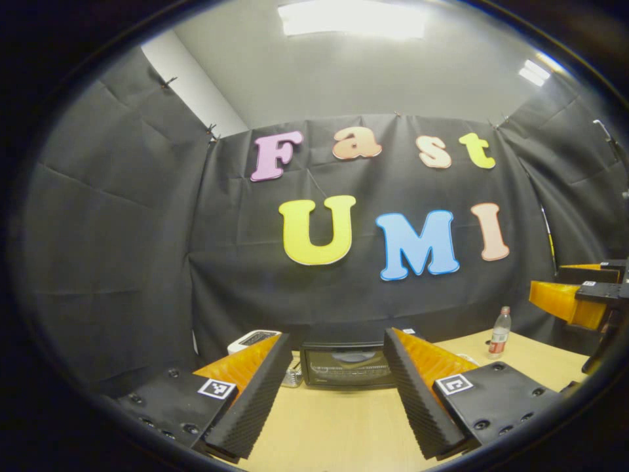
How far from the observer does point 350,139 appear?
1.078 meters

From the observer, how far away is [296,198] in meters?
0.992

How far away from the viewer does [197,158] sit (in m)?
1.110

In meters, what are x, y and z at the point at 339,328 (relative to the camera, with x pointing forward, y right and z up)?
(0.608, 0.074, -0.337)

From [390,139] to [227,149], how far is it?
3.482 feet

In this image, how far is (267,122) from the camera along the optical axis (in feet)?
9.081

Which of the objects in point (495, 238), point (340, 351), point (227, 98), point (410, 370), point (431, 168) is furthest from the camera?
point (227, 98)

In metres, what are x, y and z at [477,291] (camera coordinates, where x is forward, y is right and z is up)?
(0.686, 0.714, -0.278)

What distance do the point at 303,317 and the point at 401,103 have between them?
110.07 inches

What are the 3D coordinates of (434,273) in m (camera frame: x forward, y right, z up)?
(0.765, 0.500, -0.177)

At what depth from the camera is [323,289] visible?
0.831 metres

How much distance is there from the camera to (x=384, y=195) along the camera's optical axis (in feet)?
3.036

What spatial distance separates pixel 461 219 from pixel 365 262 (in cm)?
52.7

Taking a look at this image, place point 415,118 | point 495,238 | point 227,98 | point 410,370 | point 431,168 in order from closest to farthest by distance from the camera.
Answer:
point 410,370, point 495,238, point 431,168, point 415,118, point 227,98

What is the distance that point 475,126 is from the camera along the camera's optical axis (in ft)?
3.201

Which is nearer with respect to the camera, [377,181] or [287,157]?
[377,181]

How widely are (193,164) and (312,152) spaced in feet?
2.413

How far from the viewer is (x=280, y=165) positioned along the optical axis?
1105 millimetres

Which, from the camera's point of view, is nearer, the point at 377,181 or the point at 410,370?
the point at 410,370

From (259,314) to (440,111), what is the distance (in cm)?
300.2

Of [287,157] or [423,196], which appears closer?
[423,196]

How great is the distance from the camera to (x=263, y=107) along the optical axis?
8.118 feet

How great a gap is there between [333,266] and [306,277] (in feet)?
0.415
